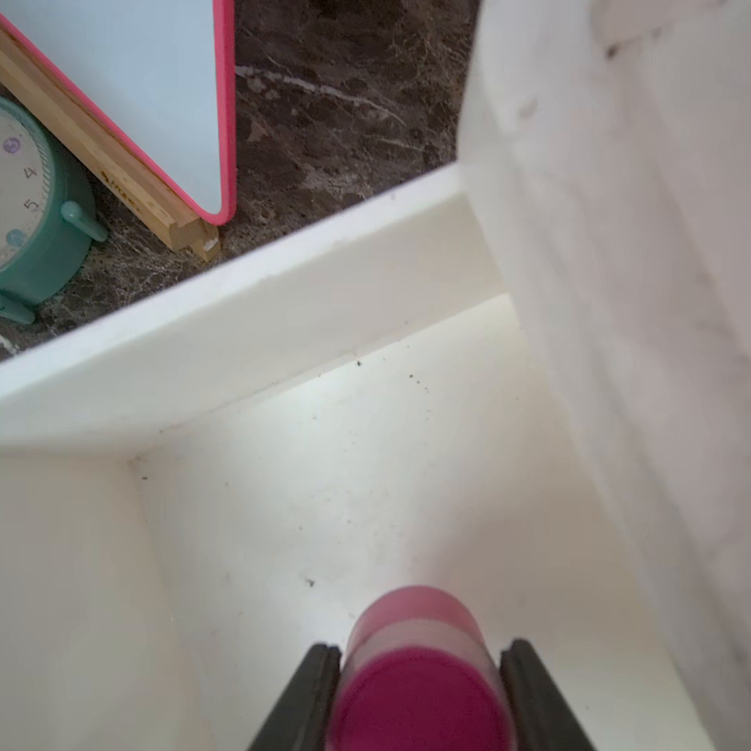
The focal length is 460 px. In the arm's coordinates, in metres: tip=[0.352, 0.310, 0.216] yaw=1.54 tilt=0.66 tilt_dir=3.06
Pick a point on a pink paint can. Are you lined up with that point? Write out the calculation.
Pink paint can: pixel (422, 728)
Going straight down, the gripper lands at: (415, 670)
Error right in the picture ≈ 0.000 m
Error up in the picture ≈ -0.001 m
Picture right, in the arm's axes = (cos(yaw), sin(yaw)) = (cos(1.54), sin(1.54)) = (0.031, 1.000)
Picture up, in the arm's axes = (-sin(yaw), cos(yaw)) = (-1.000, 0.031)
Move = error right × picture right + error up × picture up = 0.000 × (0.031, 1.000) + (-0.001) × (-1.000, 0.031) = (0.001, 0.000) m
Target = tip + move = (0.352, 0.310) + (0.001, 0.000) = (0.353, 0.310) m
Distance to move = √(0.001² + 0.000²) = 0.001 m
Lined up (within 0.02 m)? 0.001 < 0.02, so yes
